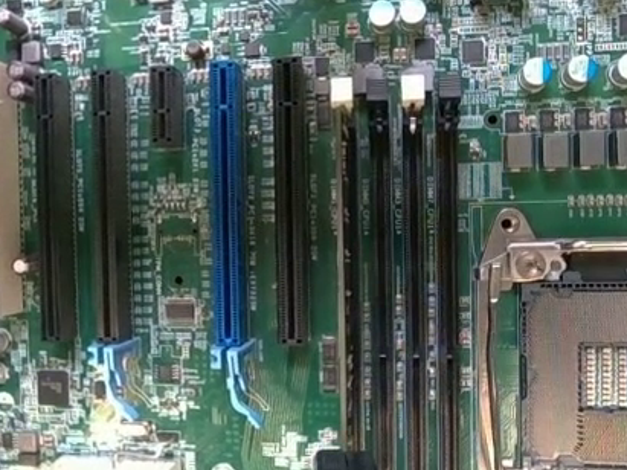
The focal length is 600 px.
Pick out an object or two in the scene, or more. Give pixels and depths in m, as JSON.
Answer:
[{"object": "green motherboard", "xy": [191, 327], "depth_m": 0.202}]

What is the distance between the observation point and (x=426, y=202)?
190 mm

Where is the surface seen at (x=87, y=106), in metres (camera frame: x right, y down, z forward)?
(-0.078, -0.045, 0.206)

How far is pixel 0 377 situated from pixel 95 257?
5.9 cm

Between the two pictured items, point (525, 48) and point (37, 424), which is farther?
point (37, 424)

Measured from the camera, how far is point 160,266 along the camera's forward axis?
20.3 cm

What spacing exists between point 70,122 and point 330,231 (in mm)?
98

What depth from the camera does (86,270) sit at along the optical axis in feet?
0.675

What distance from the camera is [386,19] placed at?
18.4cm

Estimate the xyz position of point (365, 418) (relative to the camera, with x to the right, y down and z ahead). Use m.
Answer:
(0.017, 0.059, 0.193)

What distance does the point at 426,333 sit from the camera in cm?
19.0

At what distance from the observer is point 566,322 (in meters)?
0.185

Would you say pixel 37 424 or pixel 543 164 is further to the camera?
pixel 37 424

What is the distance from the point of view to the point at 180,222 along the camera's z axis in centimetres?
20.2

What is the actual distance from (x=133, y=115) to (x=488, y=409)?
0.152m

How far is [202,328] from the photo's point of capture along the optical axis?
202 mm

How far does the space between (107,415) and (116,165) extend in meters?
0.087

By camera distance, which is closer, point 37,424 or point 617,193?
point 617,193
